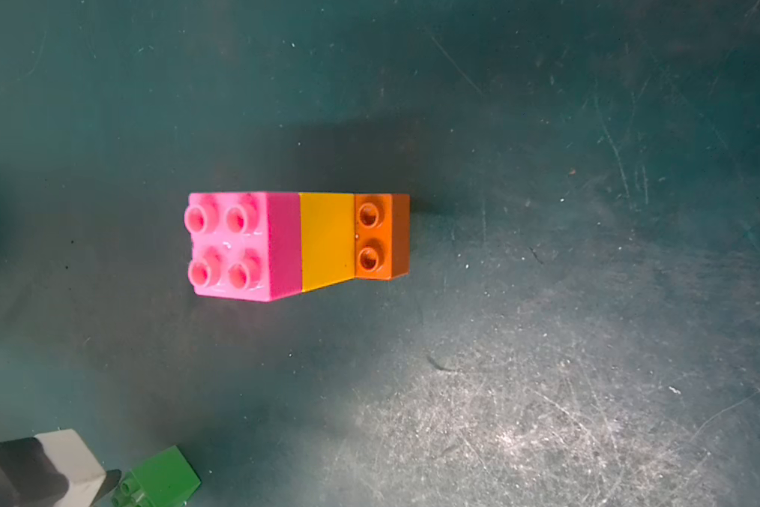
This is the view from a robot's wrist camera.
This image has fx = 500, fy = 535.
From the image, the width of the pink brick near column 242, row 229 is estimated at 3.6 centimeters.
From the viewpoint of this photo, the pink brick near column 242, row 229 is 15.5 centimeters away.
